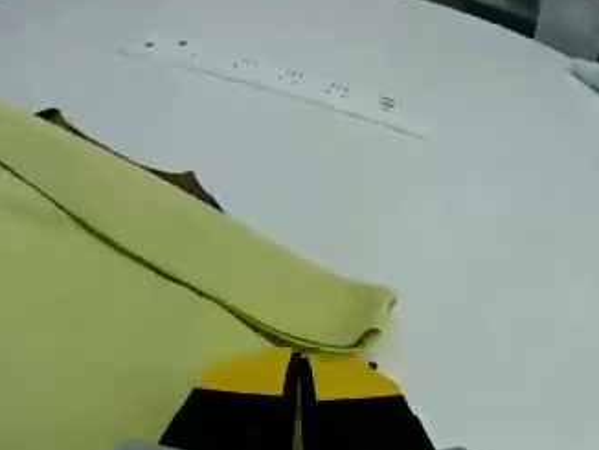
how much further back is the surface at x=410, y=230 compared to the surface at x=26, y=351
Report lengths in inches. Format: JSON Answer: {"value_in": 3.5}
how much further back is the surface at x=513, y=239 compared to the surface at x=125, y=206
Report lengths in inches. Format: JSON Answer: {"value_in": 1.7}
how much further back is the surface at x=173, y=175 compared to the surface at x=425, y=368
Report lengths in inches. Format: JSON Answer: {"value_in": 1.9}
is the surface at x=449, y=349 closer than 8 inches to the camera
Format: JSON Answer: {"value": true}
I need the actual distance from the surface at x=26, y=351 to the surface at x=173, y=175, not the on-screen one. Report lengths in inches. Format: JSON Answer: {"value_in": 4.6}
